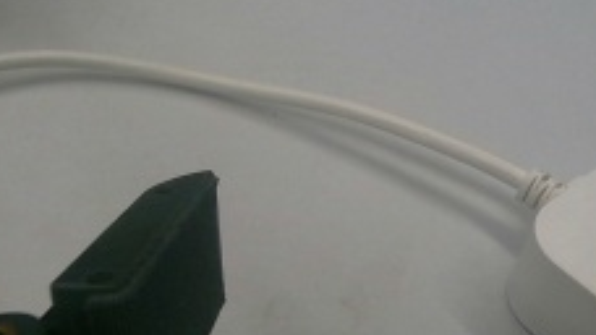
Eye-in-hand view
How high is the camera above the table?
about 145 mm

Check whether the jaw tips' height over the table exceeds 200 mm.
no

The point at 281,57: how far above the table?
about 0 mm

